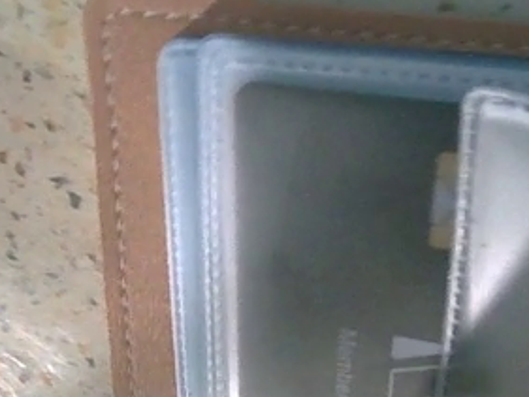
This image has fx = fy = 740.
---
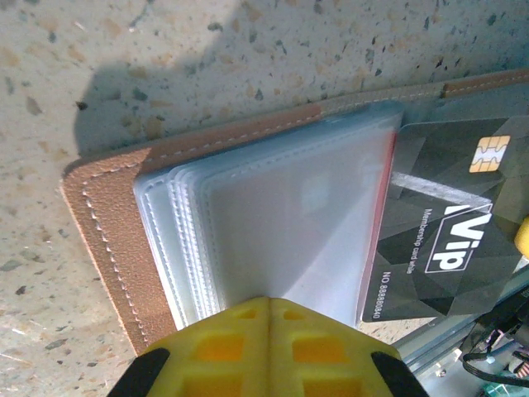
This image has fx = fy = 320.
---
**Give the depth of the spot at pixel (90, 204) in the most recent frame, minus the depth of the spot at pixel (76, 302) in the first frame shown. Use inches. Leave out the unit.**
-2.4

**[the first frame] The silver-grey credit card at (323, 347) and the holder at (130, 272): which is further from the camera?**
holder

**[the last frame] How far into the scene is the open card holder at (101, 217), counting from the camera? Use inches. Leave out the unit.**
2.5

